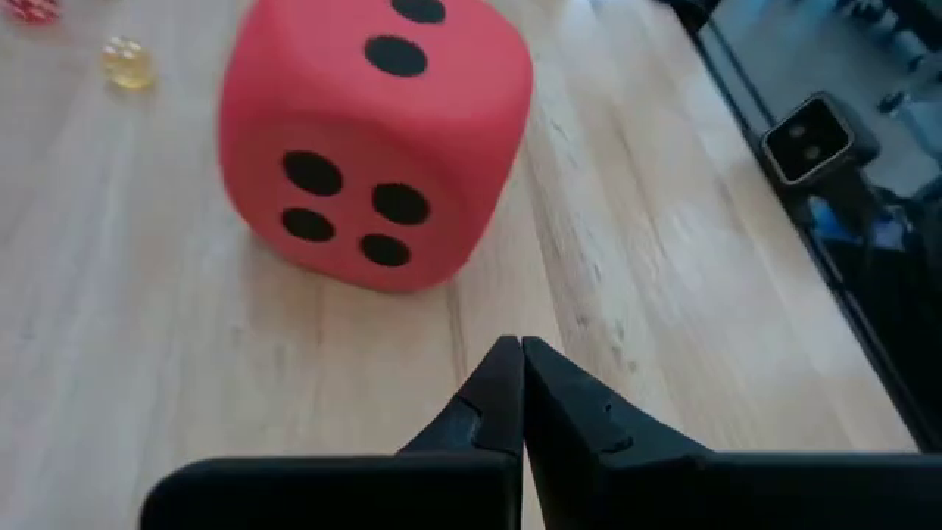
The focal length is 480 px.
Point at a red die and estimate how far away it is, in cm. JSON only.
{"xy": [377, 87], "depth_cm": 11.6}
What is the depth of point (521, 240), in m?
0.214
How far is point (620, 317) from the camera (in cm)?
21.0
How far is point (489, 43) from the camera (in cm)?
14.1
